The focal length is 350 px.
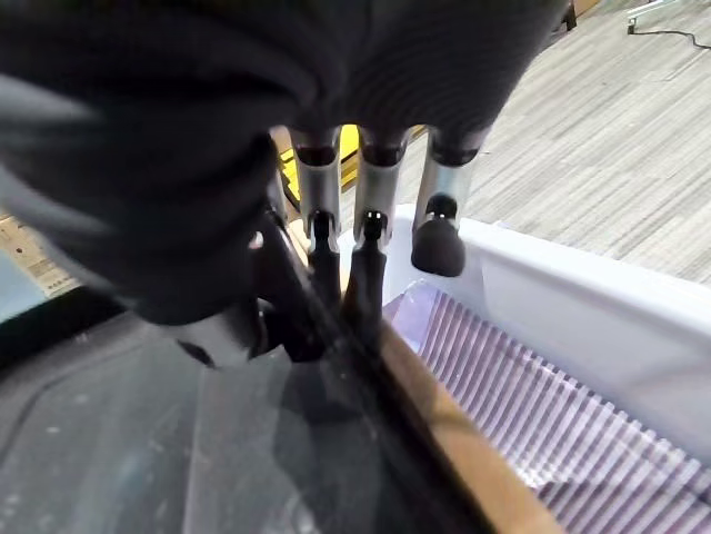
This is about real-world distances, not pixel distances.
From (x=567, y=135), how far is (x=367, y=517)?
3.762ft

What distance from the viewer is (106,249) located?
5.6 cm

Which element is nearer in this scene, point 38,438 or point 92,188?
point 92,188

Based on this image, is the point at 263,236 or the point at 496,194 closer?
the point at 263,236

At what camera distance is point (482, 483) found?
0.265 feet

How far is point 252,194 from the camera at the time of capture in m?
0.063

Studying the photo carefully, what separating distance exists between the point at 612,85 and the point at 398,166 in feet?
4.173

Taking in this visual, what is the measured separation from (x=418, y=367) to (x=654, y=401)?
0.407ft

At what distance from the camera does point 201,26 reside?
0.043 m

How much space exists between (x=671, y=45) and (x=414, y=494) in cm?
150.6

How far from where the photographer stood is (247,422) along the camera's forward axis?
0.120m

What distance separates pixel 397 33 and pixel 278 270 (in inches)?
2.67

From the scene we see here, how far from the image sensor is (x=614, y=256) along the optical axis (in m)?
0.646

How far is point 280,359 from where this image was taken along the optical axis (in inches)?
4.96

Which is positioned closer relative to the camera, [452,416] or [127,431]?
[452,416]

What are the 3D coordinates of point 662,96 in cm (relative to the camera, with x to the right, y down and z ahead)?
(80.9, -46.7, 87.2)

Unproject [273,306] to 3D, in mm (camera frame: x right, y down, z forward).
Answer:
(-20, 7, 107)

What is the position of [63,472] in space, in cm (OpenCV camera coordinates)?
(-11.2, 7.7, 14.4)

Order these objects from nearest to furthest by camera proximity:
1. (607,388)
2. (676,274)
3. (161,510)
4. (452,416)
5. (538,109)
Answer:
(452,416) → (161,510) → (607,388) → (676,274) → (538,109)

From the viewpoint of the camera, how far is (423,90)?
0.070 metres

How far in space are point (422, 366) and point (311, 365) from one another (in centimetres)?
3.6

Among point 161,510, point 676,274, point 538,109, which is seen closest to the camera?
point 161,510

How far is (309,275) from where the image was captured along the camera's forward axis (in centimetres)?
11.6
